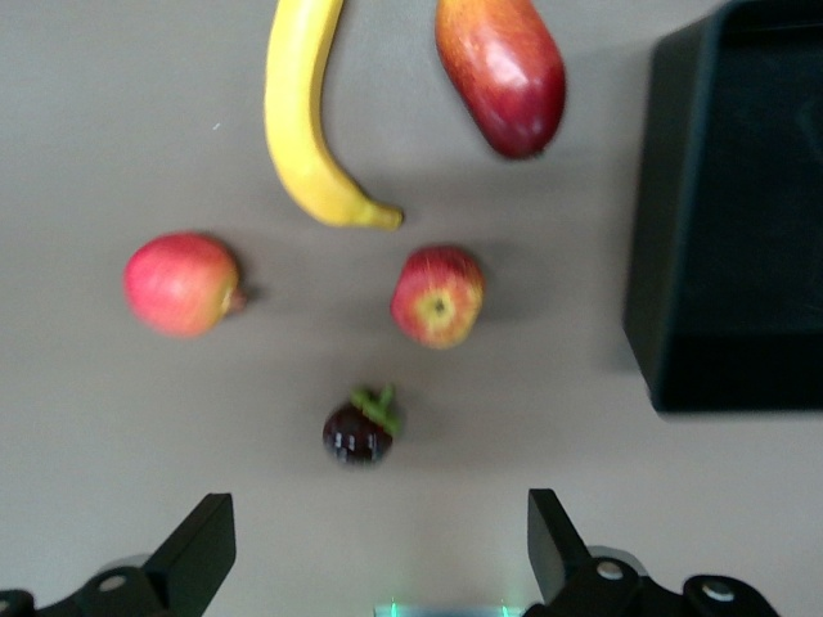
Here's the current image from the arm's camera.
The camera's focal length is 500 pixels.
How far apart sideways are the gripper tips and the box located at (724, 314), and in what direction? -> 26.0 centimetres to the right, roughly.
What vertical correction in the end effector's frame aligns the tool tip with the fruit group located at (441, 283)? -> In the gripper's frame, the vertical correction needed to align with the fruit group located at (441, 283) is 6.7 centimetres up.
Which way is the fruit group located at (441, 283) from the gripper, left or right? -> Looks like right.
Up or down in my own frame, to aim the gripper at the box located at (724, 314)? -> In gripper coordinates, pointing straight at the box located at (724, 314) requires the gripper to move up.
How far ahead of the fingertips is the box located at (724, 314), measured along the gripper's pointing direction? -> Roughly 24.1 centimetres.
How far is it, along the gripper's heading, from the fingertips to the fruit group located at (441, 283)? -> The fruit group located at (441, 283) is 18.7 centimetres ahead.
